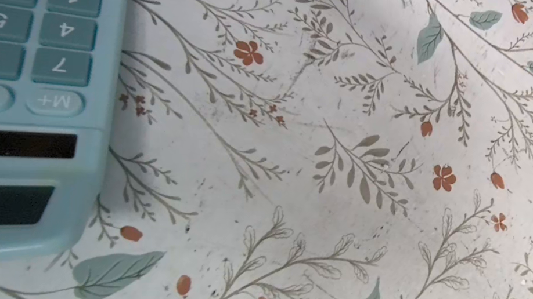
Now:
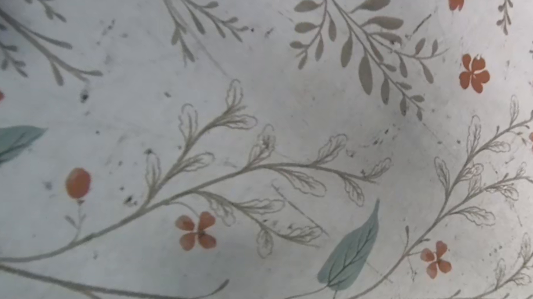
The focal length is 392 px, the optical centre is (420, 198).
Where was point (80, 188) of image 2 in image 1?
[184, 287]
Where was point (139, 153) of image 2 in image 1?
[219, 261]
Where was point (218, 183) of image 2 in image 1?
[268, 276]
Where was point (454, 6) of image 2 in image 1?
[425, 133]
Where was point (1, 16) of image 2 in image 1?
[142, 186]
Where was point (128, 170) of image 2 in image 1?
[213, 273]
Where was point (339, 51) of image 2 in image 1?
[346, 176]
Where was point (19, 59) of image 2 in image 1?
[151, 211]
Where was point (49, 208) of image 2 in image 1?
out of view
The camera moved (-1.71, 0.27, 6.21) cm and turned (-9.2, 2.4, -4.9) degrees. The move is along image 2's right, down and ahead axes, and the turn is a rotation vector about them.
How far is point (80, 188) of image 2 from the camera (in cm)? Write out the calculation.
Match in image 1: (184, 287)
Lens distortion: small
Without the rotation = (184, 287) rotated by (9.2, -2.4, 4.9) degrees = (162, 203)
Disparity in x = 162 - 80 = 82 px
Pixels from centre = 162 - 420 = -258 px
Depth = (focal length × move right - pixels from centre × move ahead) / disparity = (392 × (-1.71) - (-258) × 6.21) / 82 = (-670.32 - (-1602.18)) / 82 = 931.86 / 82 = 11.4 cm
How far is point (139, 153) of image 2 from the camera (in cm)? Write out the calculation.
Match in image 1: (219, 261)
Lens distortion: small
Without the rotation = (219, 261) rotated by (9.2, -2.4, 4.9) degrees = (198, 180)
Disparity in x = 198 - 139 = 59 px
Pixels from centre = 198 - 420 = -222 px
Depth = (focal length × move right - pixels from centre × move ahead) / disparity = (392 × (-1.71) - (-222) × 6.21) / 59 = (-670.32 - (-1378.62)) / 59 = 708.3 / 59 = 12.0 cm
